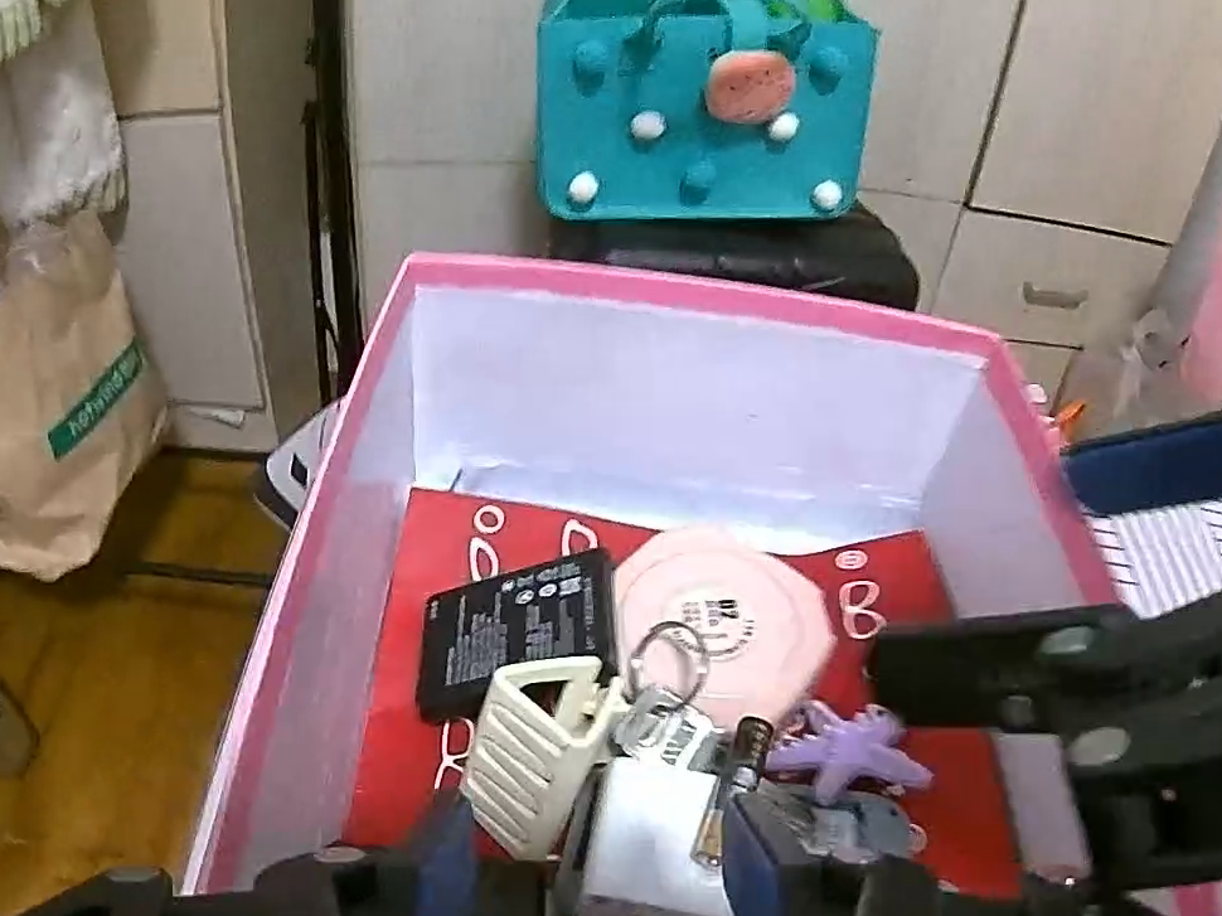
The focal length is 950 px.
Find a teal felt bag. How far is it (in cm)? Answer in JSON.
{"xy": [688, 117], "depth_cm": 73.3}
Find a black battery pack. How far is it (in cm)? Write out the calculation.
Pixel: (520, 629)
Opposite edges: (417, 670), (612, 610)
Span in the image = √((612 − 417)² + (670 − 610)²) = 204 px
True span ≈ 6.4 cm
Distance from the camera = focal length × true span / span in the image = 950 × 6.4 / 204 = 29.8 cm
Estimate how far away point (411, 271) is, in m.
0.287
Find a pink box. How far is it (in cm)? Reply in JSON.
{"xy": [374, 347], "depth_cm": 25.3}
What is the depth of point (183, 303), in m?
1.131
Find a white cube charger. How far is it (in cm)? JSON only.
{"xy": [640, 848], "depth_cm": 23.4}
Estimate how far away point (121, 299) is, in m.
0.955
